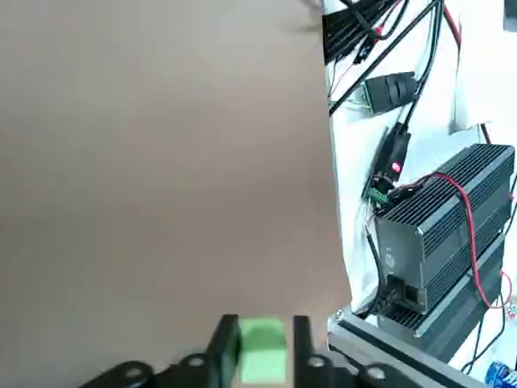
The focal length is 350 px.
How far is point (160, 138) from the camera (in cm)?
21.9
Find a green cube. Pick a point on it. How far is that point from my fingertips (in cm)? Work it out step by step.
Where the fingertips would meet: at (268, 334), depth ≈ 15.6 cm
Green cube: at (262, 355), depth ≈ 13.6 cm
Ahead = object depth - fingertip depth = 13.6 - 15.6 = -2.0 cm
Right of the fingertips ≈ -0.1 cm
Down from the fingertips ≈ 0.2 cm
Total distance = sqrt(ahead^2 + right^2 + down^2) = sqrt((-2.0)^2 + (-0.1)^2 + 0.2^2) = 2.0 cm
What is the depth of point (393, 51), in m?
0.349
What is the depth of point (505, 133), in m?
0.587
